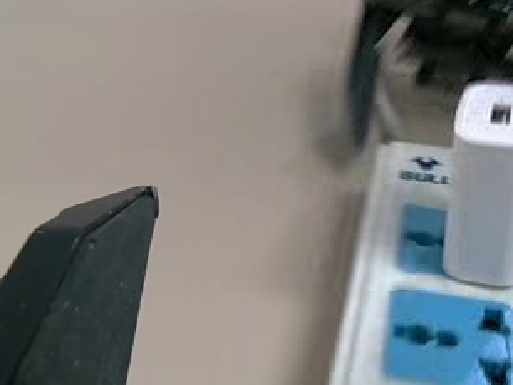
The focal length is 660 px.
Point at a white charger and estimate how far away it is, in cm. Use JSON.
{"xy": [497, 184], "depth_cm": 18.8}
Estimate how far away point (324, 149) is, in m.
0.298
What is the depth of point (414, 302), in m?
0.193
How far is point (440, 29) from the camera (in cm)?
30.6
